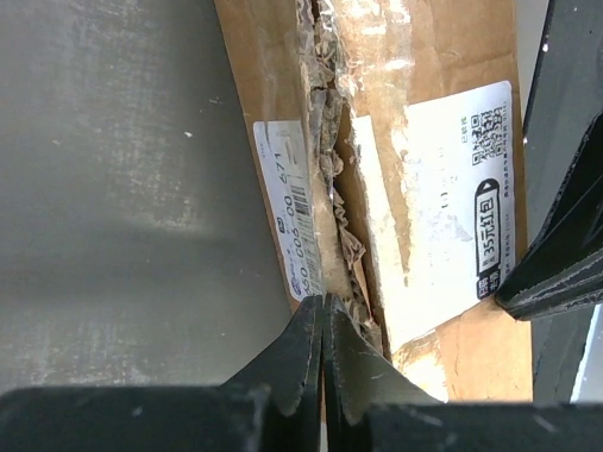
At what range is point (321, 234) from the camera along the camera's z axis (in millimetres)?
136

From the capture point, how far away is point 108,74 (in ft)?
0.53

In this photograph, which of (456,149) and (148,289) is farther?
(148,289)

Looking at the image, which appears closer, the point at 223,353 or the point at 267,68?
the point at 267,68

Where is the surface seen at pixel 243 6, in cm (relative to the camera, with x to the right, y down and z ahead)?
(-1.8, -7.0, 15.1)

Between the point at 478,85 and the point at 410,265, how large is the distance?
5.9 cm

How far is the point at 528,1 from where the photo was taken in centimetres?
25.5

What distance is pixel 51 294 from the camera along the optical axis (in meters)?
0.16

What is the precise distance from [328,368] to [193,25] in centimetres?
13.7

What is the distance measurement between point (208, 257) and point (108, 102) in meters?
0.07

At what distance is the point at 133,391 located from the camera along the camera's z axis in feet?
0.11

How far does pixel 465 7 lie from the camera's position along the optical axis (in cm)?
13.5

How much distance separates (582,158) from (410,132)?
77 millimetres

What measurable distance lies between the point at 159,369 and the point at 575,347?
0.30 metres

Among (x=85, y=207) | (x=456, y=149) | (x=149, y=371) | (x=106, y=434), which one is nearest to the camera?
(x=106, y=434)

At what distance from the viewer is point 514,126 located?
0.15 m

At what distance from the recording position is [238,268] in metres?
0.19

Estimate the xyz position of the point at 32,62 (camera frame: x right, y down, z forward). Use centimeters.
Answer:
(-8.4, -5.1, 15.0)

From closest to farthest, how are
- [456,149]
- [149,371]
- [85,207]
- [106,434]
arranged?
[106,434]
[456,149]
[85,207]
[149,371]

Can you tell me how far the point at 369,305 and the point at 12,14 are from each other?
139 millimetres

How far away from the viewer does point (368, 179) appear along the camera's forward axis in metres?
0.13

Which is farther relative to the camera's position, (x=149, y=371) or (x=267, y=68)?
(x=149, y=371)

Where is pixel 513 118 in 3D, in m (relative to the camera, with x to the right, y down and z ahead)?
(0.071, -0.036, 0.154)
